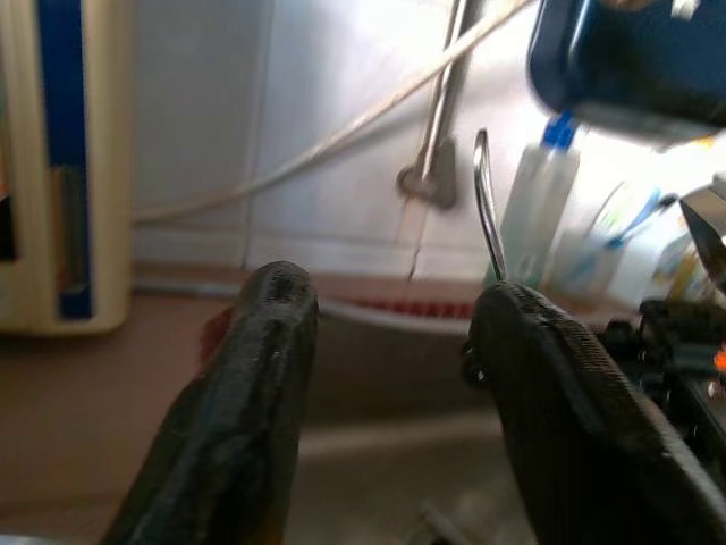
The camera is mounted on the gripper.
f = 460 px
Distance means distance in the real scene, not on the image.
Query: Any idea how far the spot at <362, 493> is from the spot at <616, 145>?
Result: 20.4 inches.
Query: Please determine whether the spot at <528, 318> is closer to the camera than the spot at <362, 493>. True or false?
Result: True.
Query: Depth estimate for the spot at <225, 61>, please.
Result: 15.5 inches.
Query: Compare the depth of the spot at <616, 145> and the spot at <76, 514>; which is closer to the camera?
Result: The spot at <76, 514>.
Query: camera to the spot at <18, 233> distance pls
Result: 9.2 inches.
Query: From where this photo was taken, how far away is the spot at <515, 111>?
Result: 20.3 inches.
